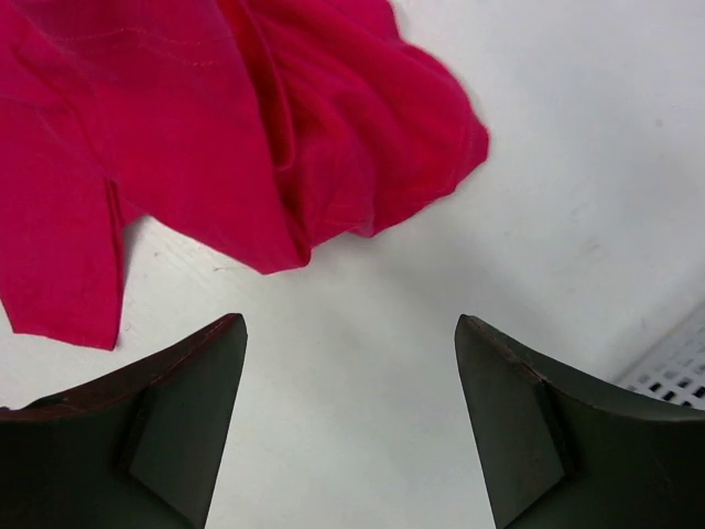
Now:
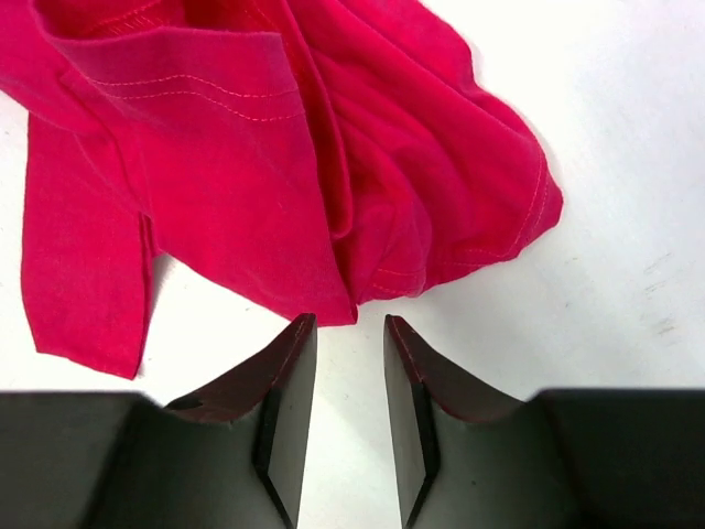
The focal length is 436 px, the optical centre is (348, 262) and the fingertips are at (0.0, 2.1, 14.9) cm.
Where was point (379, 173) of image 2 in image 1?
[320, 116]
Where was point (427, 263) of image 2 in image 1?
[374, 201]
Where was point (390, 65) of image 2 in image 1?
[324, 24]
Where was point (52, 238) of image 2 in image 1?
[20, 217]
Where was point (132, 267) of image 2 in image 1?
[102, 236]
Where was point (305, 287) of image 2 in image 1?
[258, 232]
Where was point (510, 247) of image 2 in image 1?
[447, 182]
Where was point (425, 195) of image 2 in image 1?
[367, 137]
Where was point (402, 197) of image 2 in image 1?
[343, 137]
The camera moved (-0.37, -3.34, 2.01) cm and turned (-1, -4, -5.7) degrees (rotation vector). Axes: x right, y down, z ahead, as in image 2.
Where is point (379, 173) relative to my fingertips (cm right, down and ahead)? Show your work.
In image 1: (320, 116)
Lens distortion: small
With the camera's turn undone = (320, 116) rotated by (1, 4, 5.7) degrees = (365, 107)
Parallax in y = 107 − 173 = -66 px
Pixels from centre = 107 − 262 = -155 px
Depth = (focal length × move down − pixels from centre × move ahead) / parallax = (436 × (-3.34) − (-155) × 2.01) / (-66) = (-1456.24 − (-311.55)) / (-66) = -1144.69 / (-66) = 17.3 cm
Right of the camera = (x − centre x) × depth / focal length = (379 − 348) × 17.3 / 436 = 1.2 cm
Down from the camera = (y − centre y) × depth / focal length = (173 − 262) × 17.3 / 436 = -3.5 cm
Offset = (right, down, depth) − fingertips = (1.2, -3.5, 17.3) − (0.0, 2.1, 14.9) = (1.2, -5.6, 2.4) cm
Is that point where the fingertips would close? no
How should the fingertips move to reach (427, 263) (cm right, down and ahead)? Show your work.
In image 1: (374, 201)
Lens distortion: small
With the camera's turn undone = (374, 201) rotated by (1, 4, 5.7) degrees = (411, 197)
Parallax in y = 197 − 263 = -66 px
Pixels from centre = 197 − 262 = -65 px
Depth = (focal length × move down − pixels from centre × move ahead) / parallax = (436 × (-3.34) − (-65) × 2.01) / (-66) = (-1456.24 − (-130.65)) / (-66) = -1325.59 / (-66) = 20.1 cm
Right of the camera = (x − centre x) × depth / focal length = (427 − 348) × 20.1 / 436 = 3.6 cm
Down from the camera = (y − centre y) × depth / focal length = (263 − 262) × 20.1 / 436 = 0.0 cm
Offset = (right, down, depth) − fingertips = (3.6, 0.0, 20.1) − (0.0, 2.1, 14.9) = (3.6, -2.1, 5.2) cm
Is that point where the fingertips would close? no
